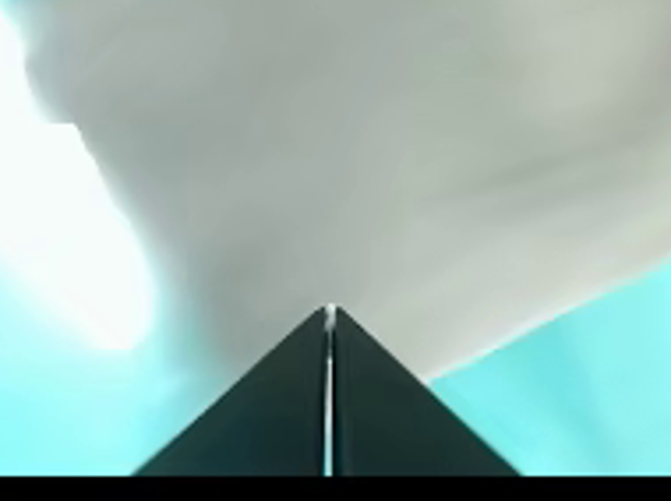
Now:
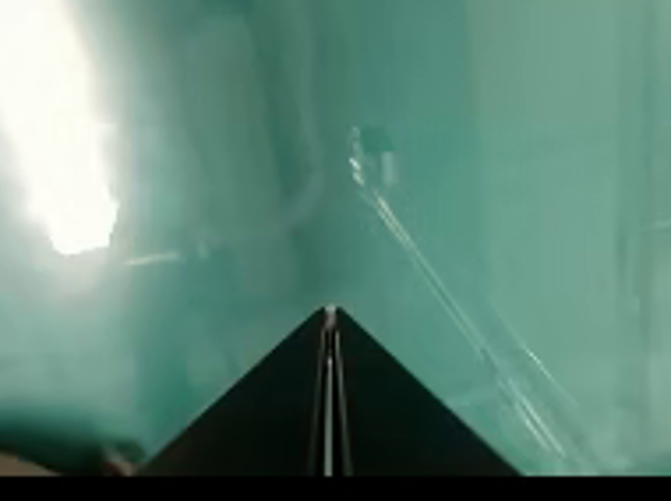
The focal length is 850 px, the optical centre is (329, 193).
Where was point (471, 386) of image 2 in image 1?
out of view
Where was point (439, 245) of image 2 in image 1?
out of view
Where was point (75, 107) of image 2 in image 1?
out of view
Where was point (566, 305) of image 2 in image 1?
out of view
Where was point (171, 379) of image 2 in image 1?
out of view
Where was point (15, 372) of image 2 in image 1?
out of view
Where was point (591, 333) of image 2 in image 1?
out of view
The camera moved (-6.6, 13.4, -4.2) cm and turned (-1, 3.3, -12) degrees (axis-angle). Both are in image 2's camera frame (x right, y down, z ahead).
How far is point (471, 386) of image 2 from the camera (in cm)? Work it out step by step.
Match in image 1: out of view, so can't triangulate
Depth ≈ 43.8 cm
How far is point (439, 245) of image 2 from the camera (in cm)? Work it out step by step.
Match in image 1: out of view, so can't triangulate
Depth ≈ 40.1 cm
